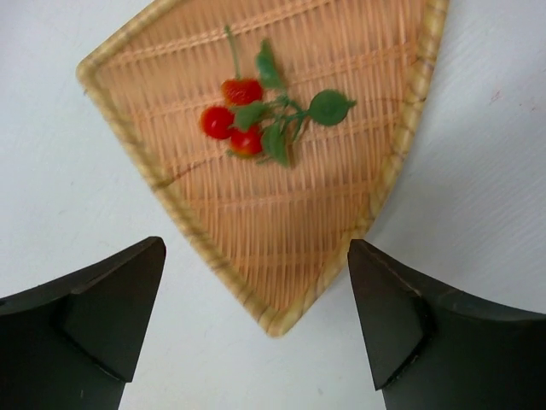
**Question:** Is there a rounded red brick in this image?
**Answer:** no

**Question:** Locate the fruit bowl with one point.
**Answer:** (281,231)

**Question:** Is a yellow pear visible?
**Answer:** no

